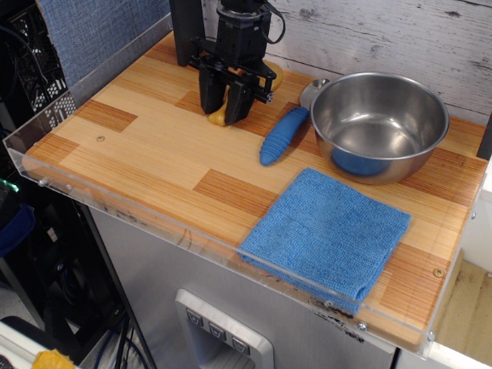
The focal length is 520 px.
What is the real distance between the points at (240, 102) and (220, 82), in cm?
4.6
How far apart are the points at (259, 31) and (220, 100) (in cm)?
8.9
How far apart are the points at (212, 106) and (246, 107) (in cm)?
3.8
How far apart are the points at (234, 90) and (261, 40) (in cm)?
5.6
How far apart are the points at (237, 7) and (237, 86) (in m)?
0.072
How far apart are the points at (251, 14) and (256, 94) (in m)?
0.072
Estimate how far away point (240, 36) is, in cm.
46.8
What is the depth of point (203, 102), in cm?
52.4
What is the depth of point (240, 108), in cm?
49.8
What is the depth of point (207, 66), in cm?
50.3
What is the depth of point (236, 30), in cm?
46.7
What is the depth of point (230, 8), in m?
0.461
